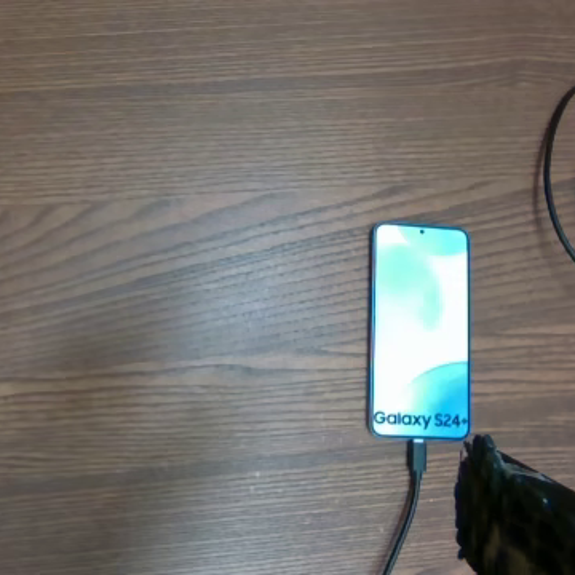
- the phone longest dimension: 157 mm
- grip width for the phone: 75 mm
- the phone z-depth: 379 mm
